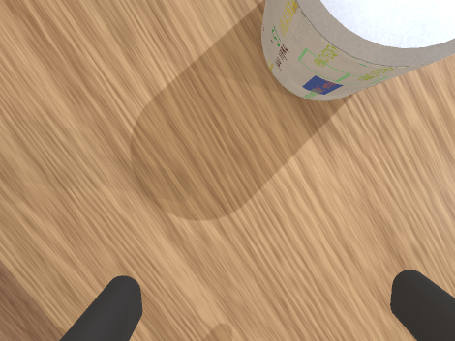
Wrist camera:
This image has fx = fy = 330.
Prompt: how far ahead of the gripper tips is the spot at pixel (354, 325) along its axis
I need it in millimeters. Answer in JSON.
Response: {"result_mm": 104}

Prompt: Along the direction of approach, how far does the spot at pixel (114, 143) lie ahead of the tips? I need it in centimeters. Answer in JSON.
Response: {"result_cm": 10.8}

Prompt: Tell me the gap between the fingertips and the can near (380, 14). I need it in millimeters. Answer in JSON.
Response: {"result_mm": 93}

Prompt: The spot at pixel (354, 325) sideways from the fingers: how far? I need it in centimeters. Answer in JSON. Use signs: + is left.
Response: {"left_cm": -7.5}

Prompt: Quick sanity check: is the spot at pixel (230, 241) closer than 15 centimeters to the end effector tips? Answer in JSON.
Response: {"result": true}

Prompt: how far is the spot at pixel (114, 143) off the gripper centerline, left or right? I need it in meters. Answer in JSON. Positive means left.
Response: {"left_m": 0.088}

